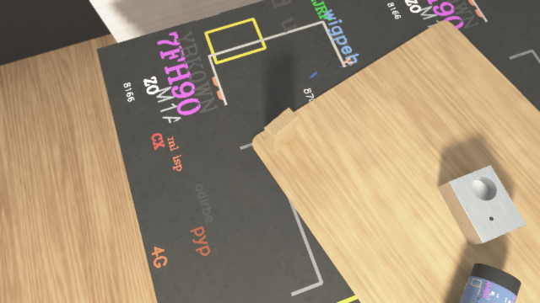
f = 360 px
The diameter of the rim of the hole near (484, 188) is 2.7 cm.
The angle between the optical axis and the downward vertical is 18°.
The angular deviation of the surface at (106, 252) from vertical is 90°.
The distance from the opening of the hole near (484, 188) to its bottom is 1.5 cm.
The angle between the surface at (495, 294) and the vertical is 74°.
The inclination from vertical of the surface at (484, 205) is 90°.
